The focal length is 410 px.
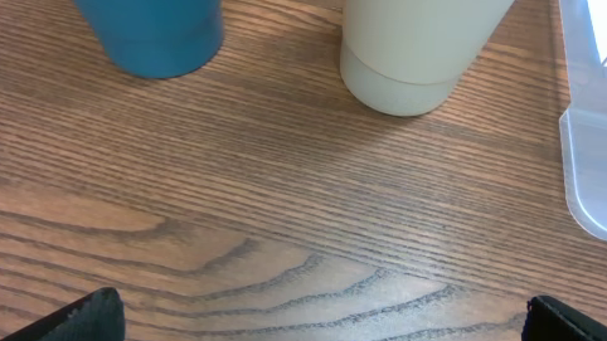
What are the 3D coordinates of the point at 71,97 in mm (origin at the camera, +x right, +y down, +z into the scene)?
(-123, -39, 223)

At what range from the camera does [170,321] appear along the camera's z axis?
0.176 metres

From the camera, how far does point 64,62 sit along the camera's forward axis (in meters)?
0.234

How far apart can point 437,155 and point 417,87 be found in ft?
0.138

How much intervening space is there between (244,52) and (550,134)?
0.609 feet

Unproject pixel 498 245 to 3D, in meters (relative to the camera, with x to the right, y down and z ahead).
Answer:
(0.096, 0.037, 0.197)

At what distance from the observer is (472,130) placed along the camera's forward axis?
0.227 metres

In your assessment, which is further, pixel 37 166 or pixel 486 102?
pixel 486 102

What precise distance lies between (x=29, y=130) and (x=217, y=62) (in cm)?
10.2

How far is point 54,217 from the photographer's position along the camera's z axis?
0.638ft

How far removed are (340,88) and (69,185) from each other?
14.8 centimetres

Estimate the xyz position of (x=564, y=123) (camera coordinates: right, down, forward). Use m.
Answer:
(0.152, -0.027, 0.227)

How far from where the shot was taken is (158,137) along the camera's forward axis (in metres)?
0.215

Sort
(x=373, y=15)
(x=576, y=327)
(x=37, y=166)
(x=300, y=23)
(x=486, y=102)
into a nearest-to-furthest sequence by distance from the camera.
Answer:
(x=576, y=327), (x=373, y=15), (x=37, y=166), (x=486, y=102), (x=300, y=23)

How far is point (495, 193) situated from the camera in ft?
0.687

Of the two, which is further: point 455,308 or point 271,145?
point 271,145

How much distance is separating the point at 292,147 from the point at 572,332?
0.158 meters

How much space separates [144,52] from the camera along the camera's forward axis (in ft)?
0.692

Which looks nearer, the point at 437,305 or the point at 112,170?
the point at 437,305

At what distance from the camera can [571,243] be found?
198 mm

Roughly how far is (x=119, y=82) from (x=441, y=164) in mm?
181

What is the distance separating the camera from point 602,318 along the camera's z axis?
0.599 feet

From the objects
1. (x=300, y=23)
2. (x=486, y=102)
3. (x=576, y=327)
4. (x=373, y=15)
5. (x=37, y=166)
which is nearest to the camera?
(x=576, y=327)
